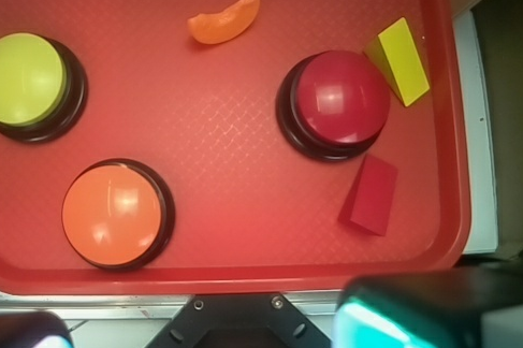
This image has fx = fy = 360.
To slip past the yellow wedge without contact, should the gripper travel along the right or left part of the frame?
left

Suppose someone pokes the yellow wedge so it slides left in the picture; does it go toward the centre or away from the centre of the frame?
toward the centre

Sweeping your eyes right to left across the picture, which one do you see second, the red wedge block at (x=369, y=193) or the yellow-domed button at (x=22, y=82)?
the yellow-domed button

Suppose the yellow-domed button at (x=22, y=82) and the red wedge block at (x=369, y=193) swapped positions. From the camera's view, which side of the yellow-domed button at (x=22, y=82) would the red wedge block at (x=369, y=193) sit on, right or left?
left

Is more or less of the orange button at (x=112, y=214) found on the photo's left half than on its right half?
more

If I want a cropped picture showing the red-domed button at (x=337, y=101) without the orange button at (x=112, y=214), should I cut from the left or right side?
left

